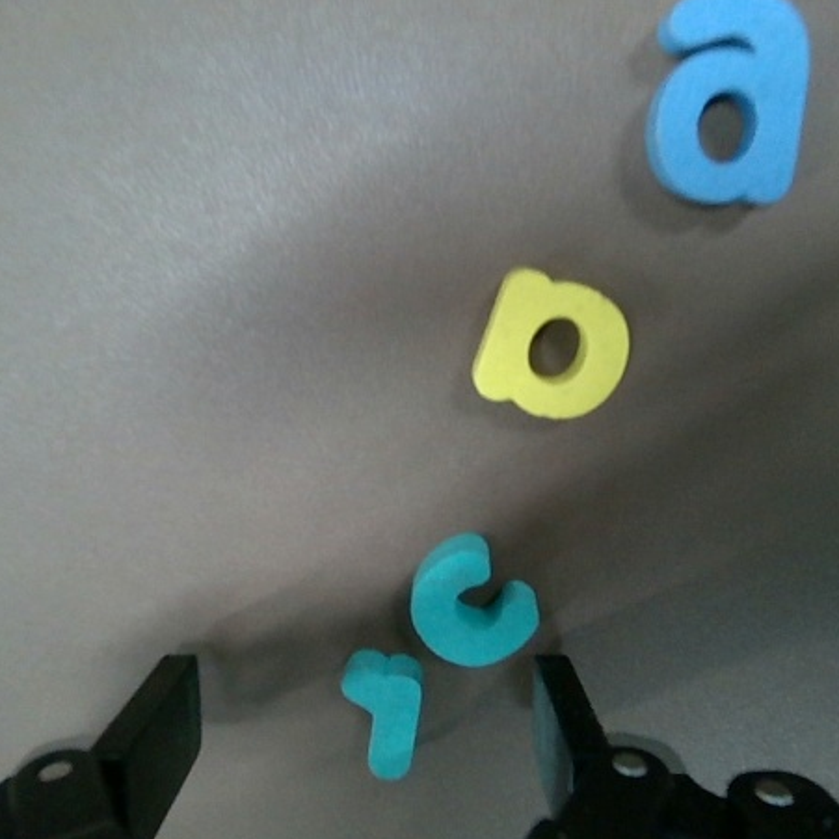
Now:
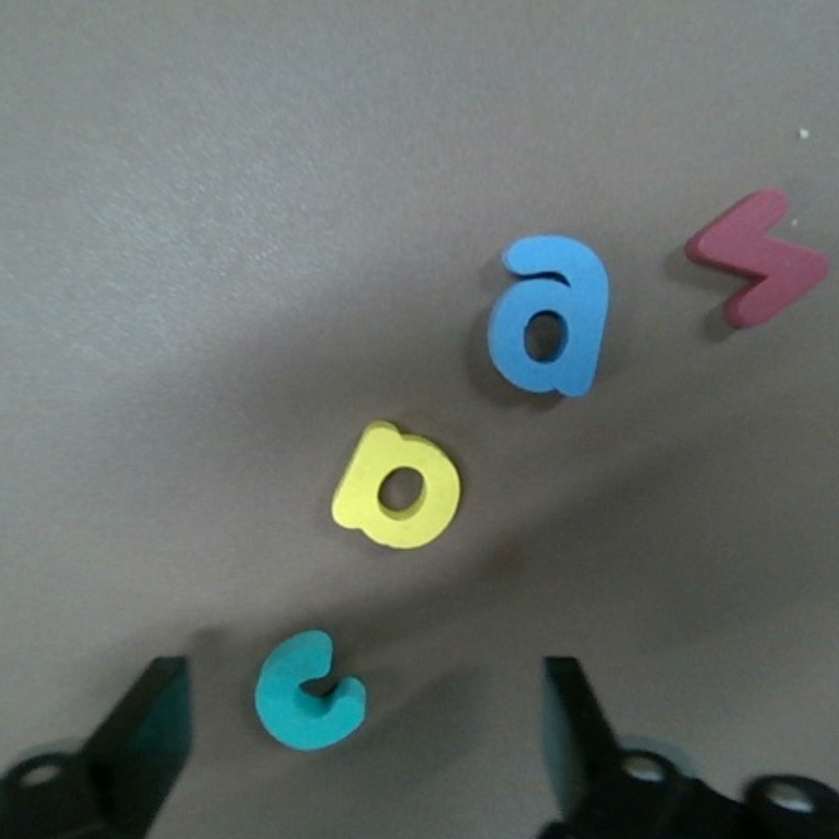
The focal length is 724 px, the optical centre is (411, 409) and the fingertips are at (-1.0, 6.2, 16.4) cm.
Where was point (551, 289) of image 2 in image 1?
[730, 60]
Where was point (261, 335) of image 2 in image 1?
[366, 180]
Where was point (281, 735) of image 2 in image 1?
[444, 652]
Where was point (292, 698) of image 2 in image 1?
[451, 611]
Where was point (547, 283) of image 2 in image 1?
[724, 54]
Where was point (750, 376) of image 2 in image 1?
out of view
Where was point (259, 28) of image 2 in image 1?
out of view
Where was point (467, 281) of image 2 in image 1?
[615, 73]
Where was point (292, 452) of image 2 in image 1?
[419, 319]
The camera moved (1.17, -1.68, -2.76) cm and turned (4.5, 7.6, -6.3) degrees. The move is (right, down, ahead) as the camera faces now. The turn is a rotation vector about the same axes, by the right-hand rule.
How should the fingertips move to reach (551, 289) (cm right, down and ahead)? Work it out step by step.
Match in image 1: (730, 60)
Lens distortion: small
Corrected for the turn = (730, 60) rotated by (-4.5, -7.6, 6.3) degrees = (643, 171)
Parallax in y = 171 − 289 = -118 px
Pixels from centre = 171 − 409 = -238 px
Depth = (focal length × move down − pixels from centre × move ahead) ÷ parallax = (724 × (-1.68) − (-238) × (-2.76)) ÷ (-118) = (-1216.32 − 656.88) ÷ (-118) = -1873.2 ÷ (-118) = 15.9 cm
Right of the camera = (x − centre x) × depth ÷ focal length = (551 − 411) × 15.9 ÷ 724 = 3.1 cm
Down from the camera = (y − centre y) × depth ÷ focal length = (289 − 409) × 15.9 ÷ 724 = -2.6 cm
From the fingertips = (right, down, depth) − fingertips = (3.1, -2.6, 15.9) − (-1.0, 6.2, 16.4) = (4.1, -8.8, -0.5) cm
Is that point where the fingertips would close? no
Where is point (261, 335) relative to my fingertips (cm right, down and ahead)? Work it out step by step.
Match in image 1: (366, 180)
Lens distortion: small
Corrected for the turn = (366, 180) rotated by (-4.5, -7.6, 6.3) degrees = (293, 229)
Parallax in y = 229 − 335 = -106 px
Pixels from centre = 229 − 409 = -180 px
Depth = (focal length × move down − pixels from centre × move ahead) ÷ parallax = (724 × (-1.68) − (-180) × (-2.76)) ÷ (-106) = (-1216.32 − 496.8) ÷ (-106) = -1713.12 ÷ (-106) = 16.2 cm
Right of the camera = (x − centre x) × depth ÷ focal length = (261 − 411) × 16.2 ÷ 724 = -3.4 cm
Down from the camera = (y − centre y) × depth ÷ focal length = (335 − 409) × 16.2 ÷ 724 = -1.7 cm
From the fingertips = (right, down, depth) − fingertips = (-3.4, -1.7, 16.2) − (-1.0, 6.2, 16.4) = (-2.4, -7.9, -0.2) cm
Is that point where the fingertips would close? no
